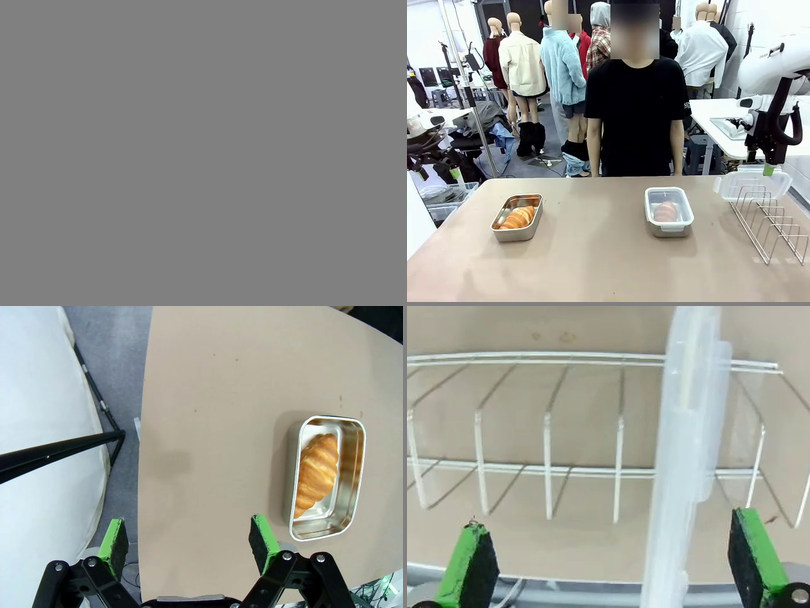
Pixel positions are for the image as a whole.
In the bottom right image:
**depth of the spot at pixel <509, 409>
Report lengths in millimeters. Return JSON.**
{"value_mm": 312}

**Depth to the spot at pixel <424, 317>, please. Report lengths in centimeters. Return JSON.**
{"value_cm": 29.3}

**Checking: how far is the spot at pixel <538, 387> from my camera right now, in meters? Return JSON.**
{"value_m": 0.303}

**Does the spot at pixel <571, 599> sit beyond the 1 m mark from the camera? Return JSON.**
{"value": true}

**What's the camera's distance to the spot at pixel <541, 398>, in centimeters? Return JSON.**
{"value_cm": 30.6}

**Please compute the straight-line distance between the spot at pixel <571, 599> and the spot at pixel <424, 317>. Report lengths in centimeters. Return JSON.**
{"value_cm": 157.4}

